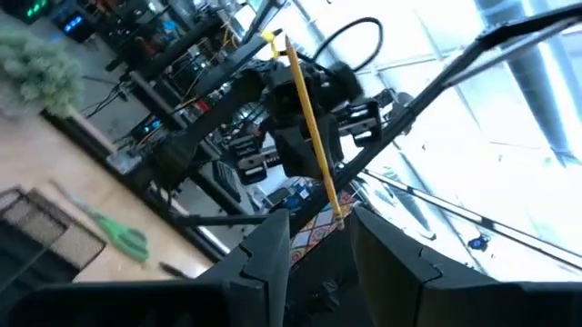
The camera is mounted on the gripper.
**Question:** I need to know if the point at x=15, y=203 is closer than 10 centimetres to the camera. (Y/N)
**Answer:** N

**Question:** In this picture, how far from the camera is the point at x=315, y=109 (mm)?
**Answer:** 350 millimetres

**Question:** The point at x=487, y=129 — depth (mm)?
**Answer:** 3340 millimetres

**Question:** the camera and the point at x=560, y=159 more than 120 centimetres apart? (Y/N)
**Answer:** Y

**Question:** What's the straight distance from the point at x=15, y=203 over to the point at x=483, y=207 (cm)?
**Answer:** 469.3 centimetres

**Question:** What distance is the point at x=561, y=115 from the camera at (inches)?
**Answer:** 79.2 inches

